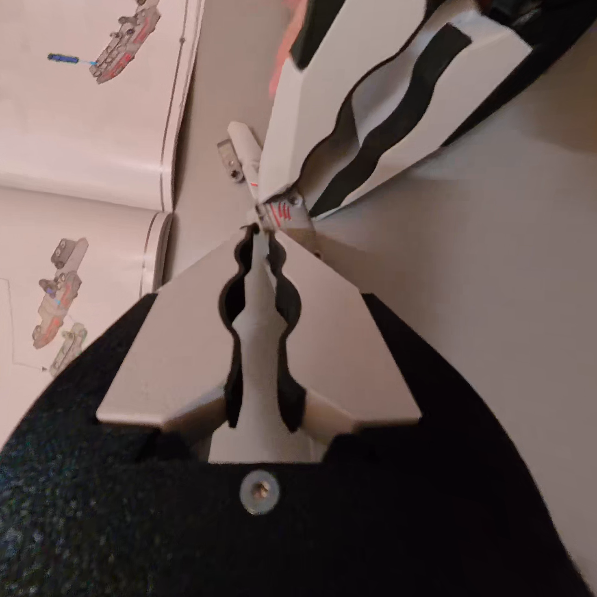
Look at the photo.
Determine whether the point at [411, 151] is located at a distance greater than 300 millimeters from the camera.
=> no
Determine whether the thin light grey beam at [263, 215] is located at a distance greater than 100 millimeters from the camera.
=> yes
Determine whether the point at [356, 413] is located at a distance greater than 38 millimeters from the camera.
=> yes
